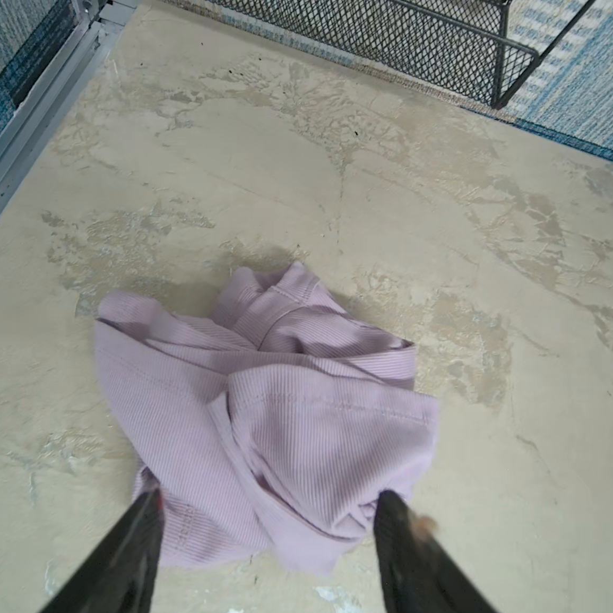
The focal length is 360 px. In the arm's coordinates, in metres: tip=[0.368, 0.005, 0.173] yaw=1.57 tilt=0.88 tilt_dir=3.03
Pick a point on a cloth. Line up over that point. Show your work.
Cloth: at (272, 414)
Spot straight below the gripper: (236, 493)
Error right in the image ≈ 0.016 m
Error up in the image ≈ 0.036 m
Image right, in the arm's axes = (cos(yaw), sin(yaw)) = (cos(1.57), sin(1.57)) = (0.001, 1.000)
Image up, in the arm's axes = (-sin(yaw), cos(yaw)) = (-1.000, 0.001)
Move = error right × image right + error up × image up = 0.016 × (0.001, 1.000) + 0.036 × (-1.000, 0.001) = (-0.036, 0.016) m
Target = tip + move = (0.368, 0.005) + (-0.036, 0.016) = (0.332, 0.021) m
Distance to move = √((-0.036)² + 0.016²) = 0.039 m
Lined up already (within 0.02 m)? 0.039 ≥ 0.02, so no
